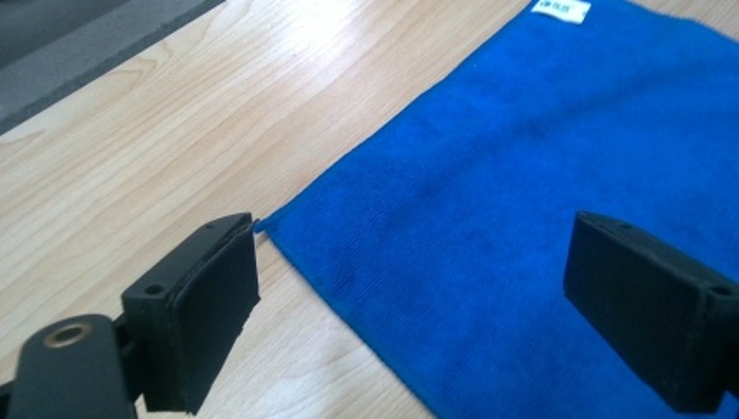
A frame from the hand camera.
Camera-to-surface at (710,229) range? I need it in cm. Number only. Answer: 18.9
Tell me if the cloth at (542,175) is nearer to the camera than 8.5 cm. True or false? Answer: False
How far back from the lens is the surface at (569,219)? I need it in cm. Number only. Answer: 19.4
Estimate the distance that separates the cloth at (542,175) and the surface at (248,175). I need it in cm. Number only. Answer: 16.4
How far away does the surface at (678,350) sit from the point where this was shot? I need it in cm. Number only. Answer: 6.6
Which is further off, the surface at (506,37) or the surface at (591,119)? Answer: surface at (506,37)
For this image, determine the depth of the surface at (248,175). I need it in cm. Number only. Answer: 21.7
